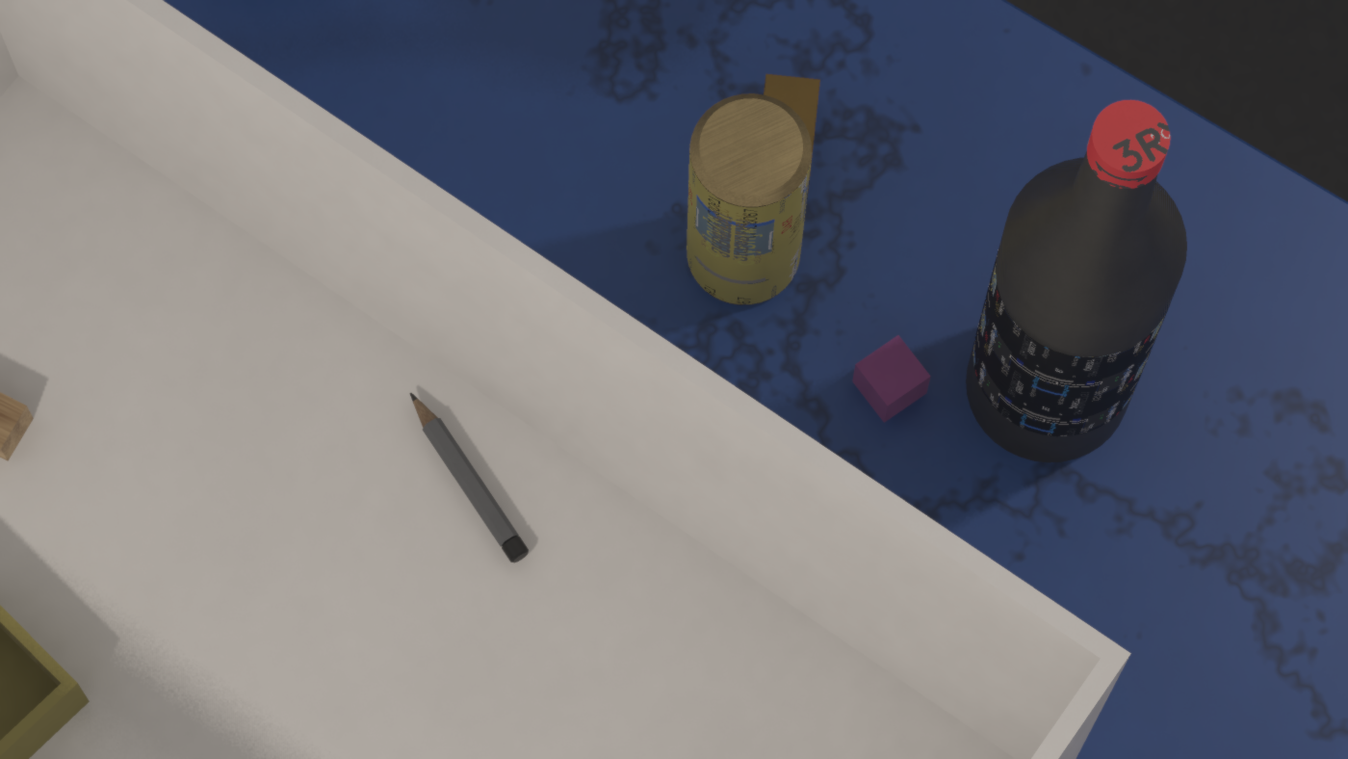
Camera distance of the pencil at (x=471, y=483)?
Around 1.63 m.
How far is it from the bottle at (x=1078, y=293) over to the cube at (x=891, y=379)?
Around 0.19 m.
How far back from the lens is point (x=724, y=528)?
Around 1.58 m.
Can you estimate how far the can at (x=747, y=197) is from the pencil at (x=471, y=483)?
Around 0.20 m.
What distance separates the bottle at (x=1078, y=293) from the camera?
Around 1.46 m.
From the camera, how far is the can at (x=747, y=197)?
Around 1.54 m.
